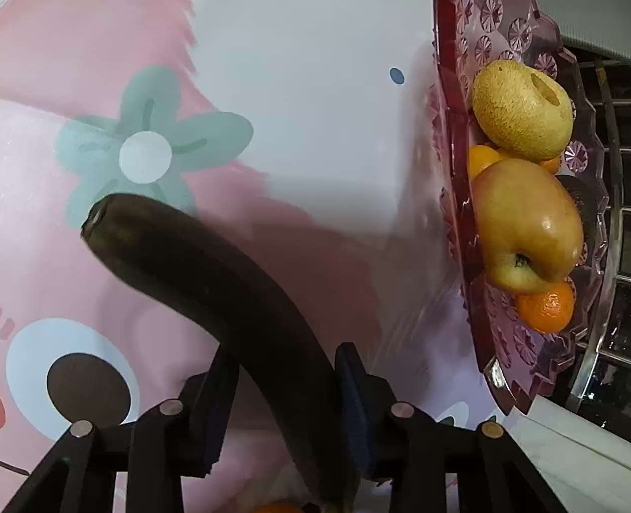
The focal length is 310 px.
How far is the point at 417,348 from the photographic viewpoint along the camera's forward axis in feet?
0.581

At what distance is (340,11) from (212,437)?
0.197 meters

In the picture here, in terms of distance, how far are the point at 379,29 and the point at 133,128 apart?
0.141 m

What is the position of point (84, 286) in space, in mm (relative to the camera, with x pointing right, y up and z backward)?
(-89, -10, -95)

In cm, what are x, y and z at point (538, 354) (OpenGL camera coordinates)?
(15.6, -6.3, -16.4)

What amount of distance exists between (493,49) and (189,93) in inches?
7.86

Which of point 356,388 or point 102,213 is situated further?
point 356,388

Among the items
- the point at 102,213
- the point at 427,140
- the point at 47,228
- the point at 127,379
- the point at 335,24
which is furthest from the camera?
the point at 427,140

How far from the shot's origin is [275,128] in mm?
123

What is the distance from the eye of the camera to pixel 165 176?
0.346ft

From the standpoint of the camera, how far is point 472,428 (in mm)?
239

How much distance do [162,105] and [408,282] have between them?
0.486ft

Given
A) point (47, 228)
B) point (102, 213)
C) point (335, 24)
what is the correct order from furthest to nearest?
1. point (335, 24)
2. point (47, 228)
3. point (102, 213)

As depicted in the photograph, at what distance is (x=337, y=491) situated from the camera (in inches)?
3.41

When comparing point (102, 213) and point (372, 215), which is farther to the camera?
point (372, 215)

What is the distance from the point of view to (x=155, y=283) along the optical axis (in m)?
0.073

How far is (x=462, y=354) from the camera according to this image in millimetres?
202

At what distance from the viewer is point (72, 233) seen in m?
0.091

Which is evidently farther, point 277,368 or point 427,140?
point 427,140

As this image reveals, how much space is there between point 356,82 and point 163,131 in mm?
95

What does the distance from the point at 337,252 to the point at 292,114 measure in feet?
0.217

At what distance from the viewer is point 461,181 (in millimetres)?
78

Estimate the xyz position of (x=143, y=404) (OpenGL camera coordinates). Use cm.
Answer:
(-7.5, -6.5, -11.0)
